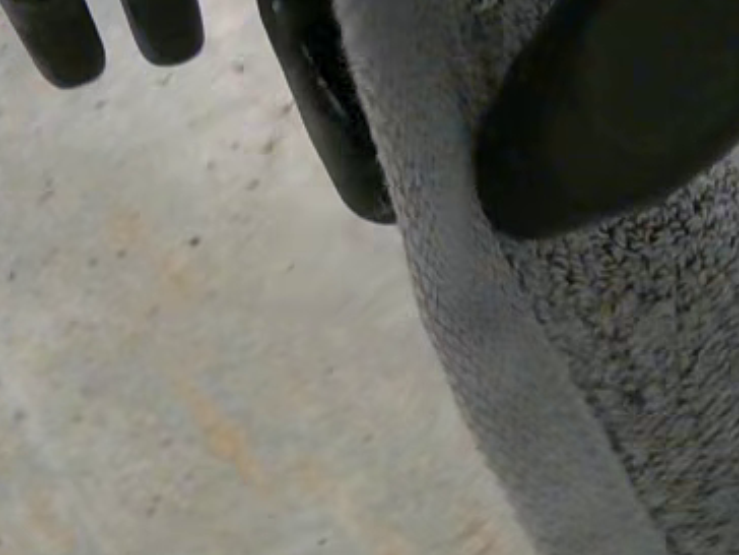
### How far does the point at 382,344 lie from the point of view of this shot?
[A] 94.7 in
[B] 48.6 in
[C] 24.9 in
[C]

### How far back from the lens is the point at 159,535?
[A] 23.7 in
[B] 11.3 in
[A]

### Find the distance between the point at 382,344 and the point at 45,397.
[A] 4.9 in
[B] 10.7 in
[B]

### Tell me how far into the scene the point at 315,397 sits, measured from the camera.
[A] 24.6 in
[B] 13.6 in
[A]

### Camera distance of the point at 405,336?
[A] 62.1 in
[B] 98.1 in
[C] 24.9 in
[D] 39.4 in
[C]

